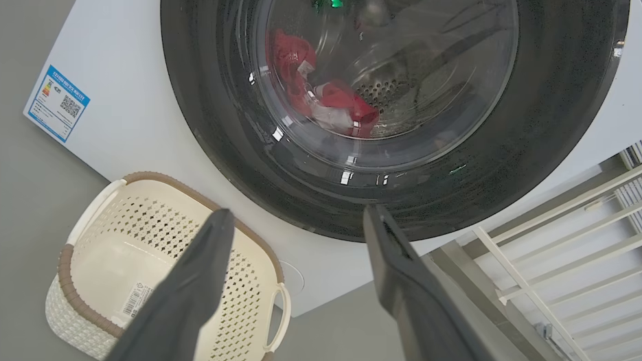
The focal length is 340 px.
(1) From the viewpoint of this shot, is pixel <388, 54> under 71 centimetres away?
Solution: Yes
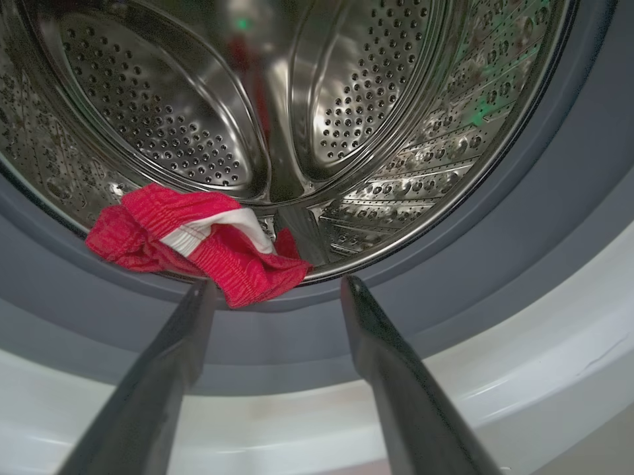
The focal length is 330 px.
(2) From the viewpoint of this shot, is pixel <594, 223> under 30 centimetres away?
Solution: Yes
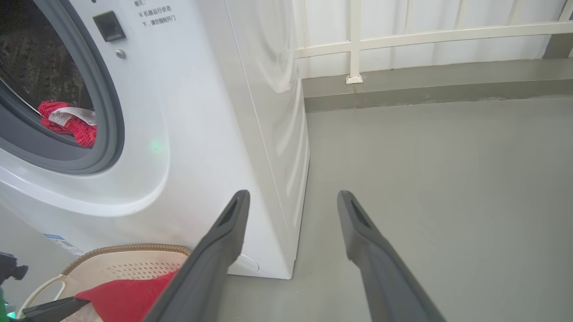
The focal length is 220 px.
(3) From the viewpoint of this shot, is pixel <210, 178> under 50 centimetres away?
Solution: Yes
